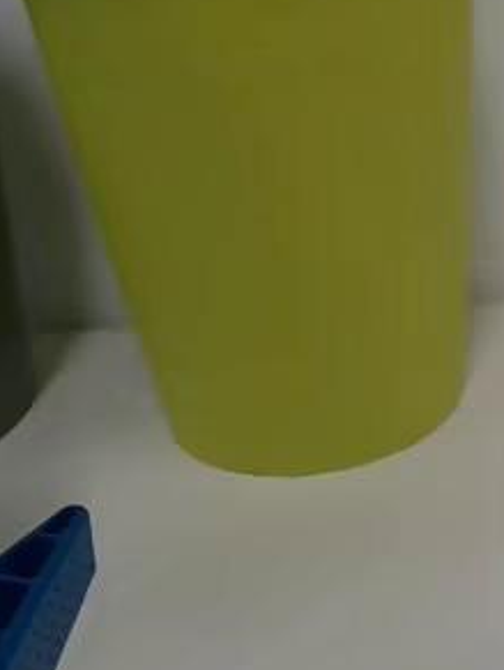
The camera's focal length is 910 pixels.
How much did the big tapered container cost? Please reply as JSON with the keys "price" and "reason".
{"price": null, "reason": "The photo can't show what the container cost."}
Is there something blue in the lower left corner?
Yes, there is.
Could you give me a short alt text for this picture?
Yellow-green tapered container on a white surface
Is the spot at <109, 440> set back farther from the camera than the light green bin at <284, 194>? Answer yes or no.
Yes
